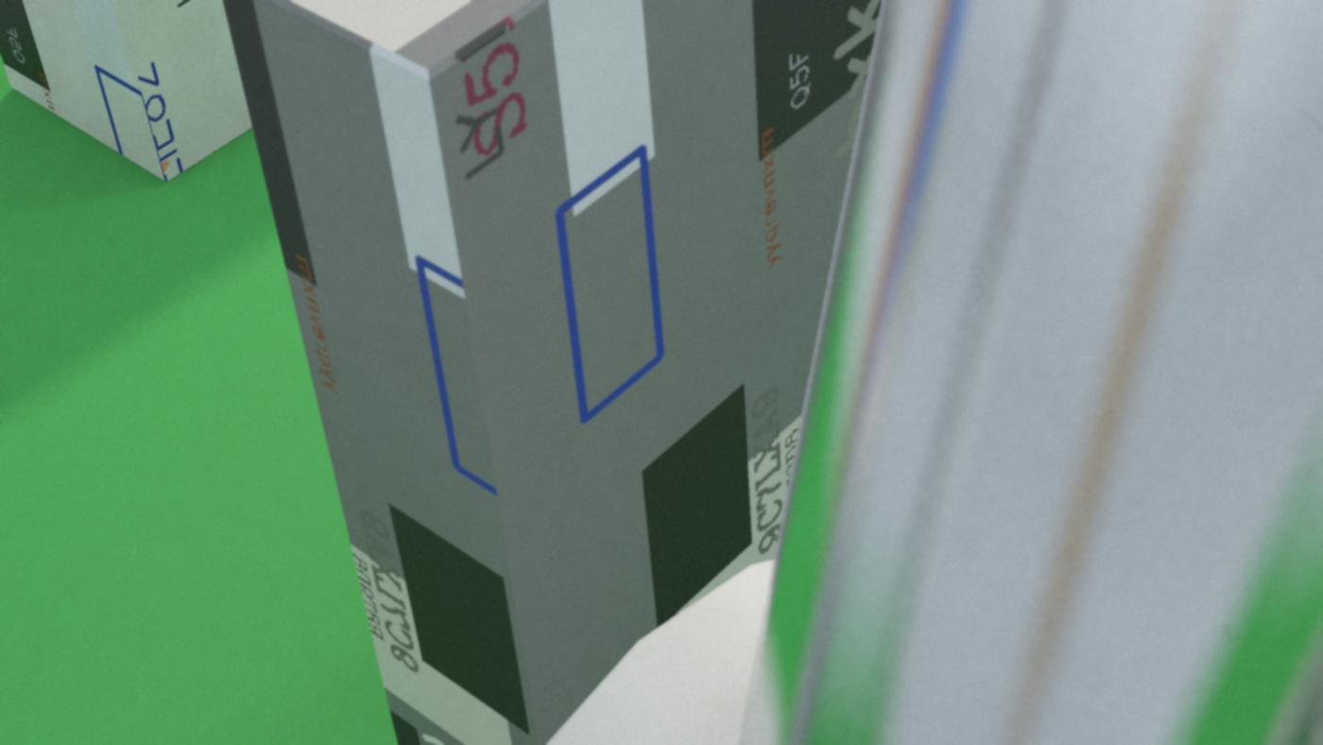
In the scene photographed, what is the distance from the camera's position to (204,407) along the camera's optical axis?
48.2cm

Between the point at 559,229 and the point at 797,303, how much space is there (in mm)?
69

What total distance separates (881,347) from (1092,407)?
19 mm

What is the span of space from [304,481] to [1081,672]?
306 mm

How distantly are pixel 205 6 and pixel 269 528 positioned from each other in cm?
13.9

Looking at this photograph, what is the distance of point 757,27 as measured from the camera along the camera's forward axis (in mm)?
315

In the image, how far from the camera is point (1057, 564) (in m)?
0.173

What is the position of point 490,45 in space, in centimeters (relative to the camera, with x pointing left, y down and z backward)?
(2.1, -4.0, -27.2)

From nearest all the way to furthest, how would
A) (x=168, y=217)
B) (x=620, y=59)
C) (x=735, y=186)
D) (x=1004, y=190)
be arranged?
(x=1004, y=190), (x=620, y=59), (x=735, y=186), (x=168, y=217)

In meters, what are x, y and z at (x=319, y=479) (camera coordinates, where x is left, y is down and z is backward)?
(0.071, 0.022, -0.464)

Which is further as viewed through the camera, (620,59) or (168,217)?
(168,217)

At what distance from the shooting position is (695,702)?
23.0 cm

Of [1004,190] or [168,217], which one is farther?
[168,217]

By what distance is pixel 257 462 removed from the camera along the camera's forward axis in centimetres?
46.9

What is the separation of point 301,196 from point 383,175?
0.023 meters

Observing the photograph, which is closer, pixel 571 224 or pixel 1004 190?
pixel 1004 190

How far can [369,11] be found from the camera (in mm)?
276

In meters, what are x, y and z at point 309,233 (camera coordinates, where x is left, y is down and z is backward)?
(0.049, -0.019, -0.309)

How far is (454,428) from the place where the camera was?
12.32 inches

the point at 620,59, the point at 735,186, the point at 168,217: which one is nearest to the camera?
the point at 620,59

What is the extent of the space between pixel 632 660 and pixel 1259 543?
0.083 meters

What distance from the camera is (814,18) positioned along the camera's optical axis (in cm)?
32.6

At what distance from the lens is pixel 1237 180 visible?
0.152 meters
